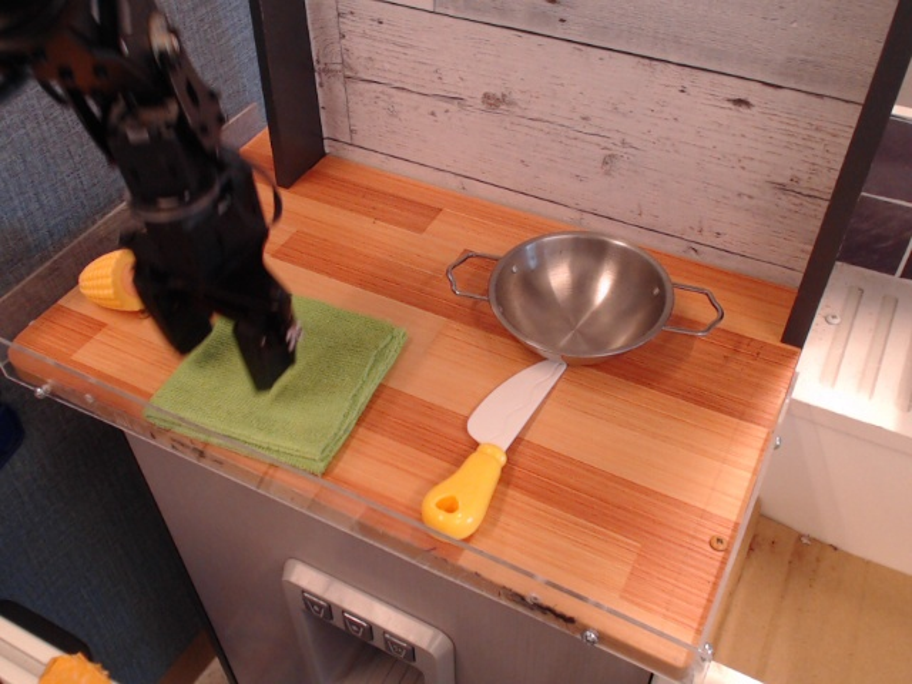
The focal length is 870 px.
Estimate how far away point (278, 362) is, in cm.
43.8
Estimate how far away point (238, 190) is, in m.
0.395
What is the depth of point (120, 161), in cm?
35.5
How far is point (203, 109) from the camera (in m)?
0.360
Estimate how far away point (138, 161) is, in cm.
35.5
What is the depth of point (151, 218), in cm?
36.6
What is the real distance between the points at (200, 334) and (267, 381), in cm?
6.3
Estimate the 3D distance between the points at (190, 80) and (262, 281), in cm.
9.4
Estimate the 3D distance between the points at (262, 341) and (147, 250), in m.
0.076
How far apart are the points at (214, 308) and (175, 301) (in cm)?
3.2
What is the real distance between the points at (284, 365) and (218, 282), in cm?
6.2
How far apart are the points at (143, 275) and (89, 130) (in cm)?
9.9
